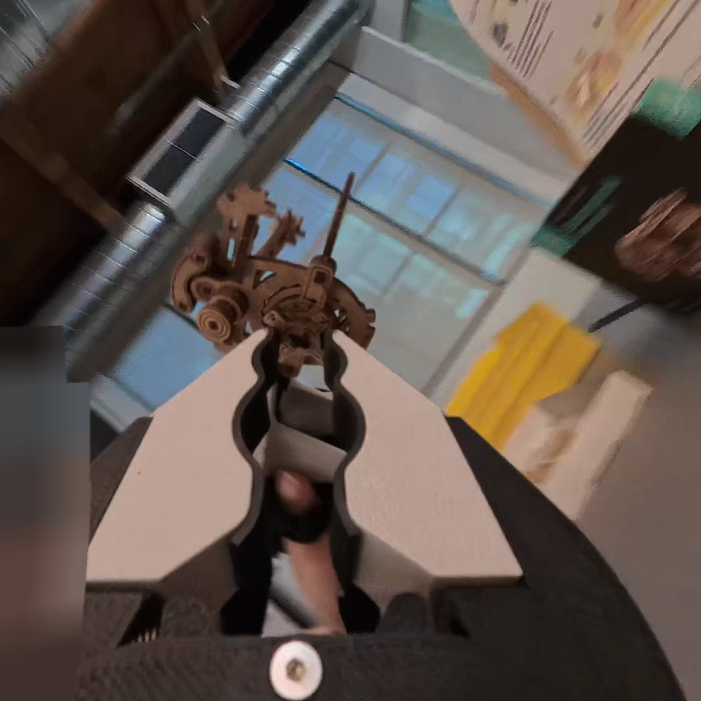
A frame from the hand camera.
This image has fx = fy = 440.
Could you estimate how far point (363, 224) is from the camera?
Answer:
It's about 3.51 m away.
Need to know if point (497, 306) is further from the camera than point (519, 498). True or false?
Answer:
true
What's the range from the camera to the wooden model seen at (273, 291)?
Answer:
The camera is 0.15 m from the wooden model seen at (273, 291).
